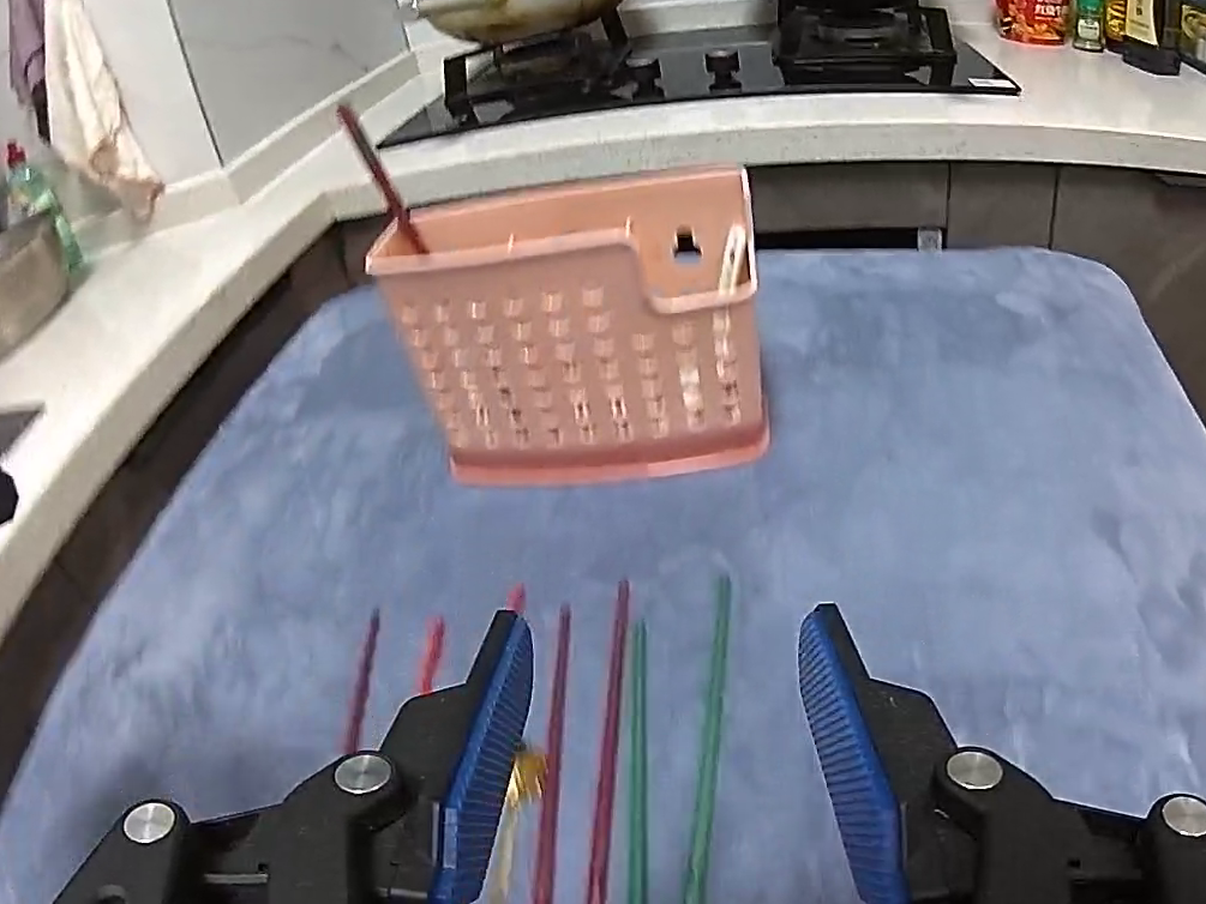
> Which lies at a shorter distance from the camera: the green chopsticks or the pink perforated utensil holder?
the green chopsticks
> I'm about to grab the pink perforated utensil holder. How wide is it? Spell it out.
seven inches
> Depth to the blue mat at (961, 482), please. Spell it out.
fifteen inches
